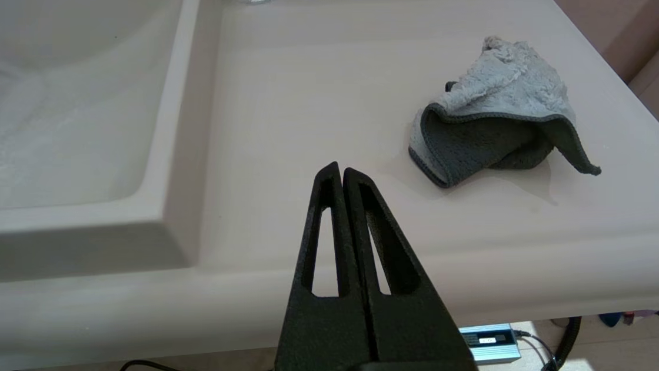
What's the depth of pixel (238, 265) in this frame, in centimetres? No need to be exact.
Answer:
24 centimetres.
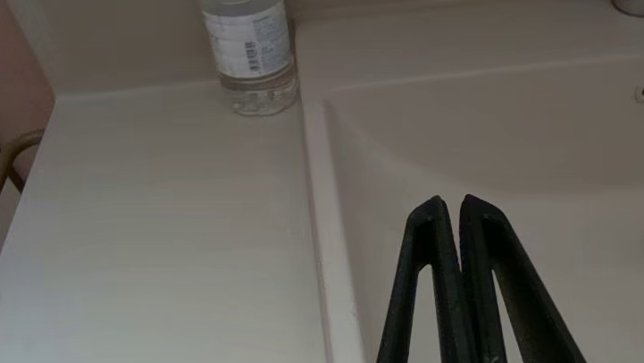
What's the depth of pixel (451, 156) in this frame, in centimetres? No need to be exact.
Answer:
49 centimetres.
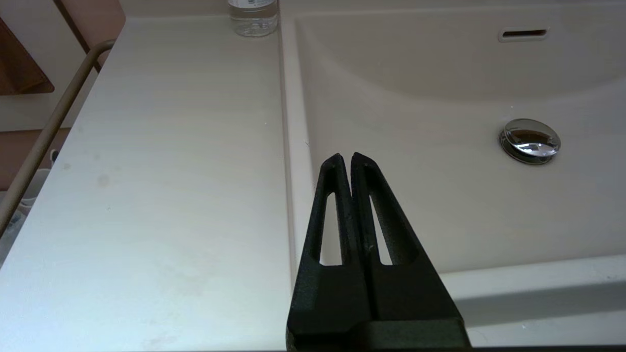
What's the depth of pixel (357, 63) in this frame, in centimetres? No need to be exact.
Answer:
43 centimetres.
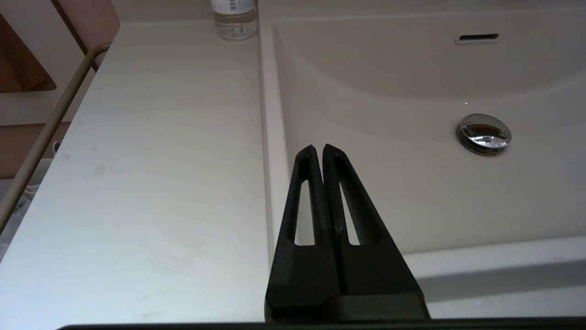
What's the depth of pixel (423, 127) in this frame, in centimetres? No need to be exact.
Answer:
41 centimetres.
